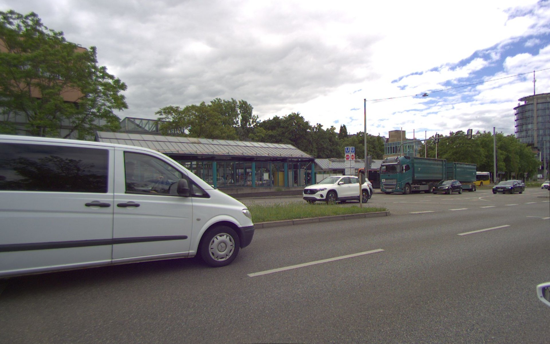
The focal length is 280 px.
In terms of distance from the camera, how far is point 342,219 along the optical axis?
8.87 meters

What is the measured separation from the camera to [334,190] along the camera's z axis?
612 inches

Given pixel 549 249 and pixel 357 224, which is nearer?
pixel 549 249

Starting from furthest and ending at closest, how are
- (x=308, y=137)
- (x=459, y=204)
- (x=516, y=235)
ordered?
(x=308, y=137), (x=459, y=204), (x=516, y=235)

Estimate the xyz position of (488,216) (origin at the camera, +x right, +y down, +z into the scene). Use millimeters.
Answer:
(7621, 1463, 10158)

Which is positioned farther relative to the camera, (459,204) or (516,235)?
(459,204)

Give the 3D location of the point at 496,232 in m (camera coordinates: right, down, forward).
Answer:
(5.69, 1.47, 7.33)

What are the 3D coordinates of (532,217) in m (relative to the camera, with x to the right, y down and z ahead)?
(9.18, 1.48, 10.14)

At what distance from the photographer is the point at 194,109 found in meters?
30.5

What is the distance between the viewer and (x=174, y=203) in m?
4.21

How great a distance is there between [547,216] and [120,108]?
2861cm

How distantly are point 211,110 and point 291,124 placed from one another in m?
34.7

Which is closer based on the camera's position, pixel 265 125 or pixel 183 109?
pixel 183 109

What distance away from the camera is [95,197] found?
3619 millimetres

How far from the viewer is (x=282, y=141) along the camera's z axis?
208 ft

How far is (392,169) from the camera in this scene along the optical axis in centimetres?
3005

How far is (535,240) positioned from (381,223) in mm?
3464

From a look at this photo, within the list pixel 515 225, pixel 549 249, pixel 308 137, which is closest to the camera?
pixel 549 249

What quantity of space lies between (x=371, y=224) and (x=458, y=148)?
74994 millimetres

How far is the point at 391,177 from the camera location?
2977 cm

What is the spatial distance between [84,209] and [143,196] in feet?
2.27

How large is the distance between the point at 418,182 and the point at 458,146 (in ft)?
156

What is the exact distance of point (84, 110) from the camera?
25.5 metres
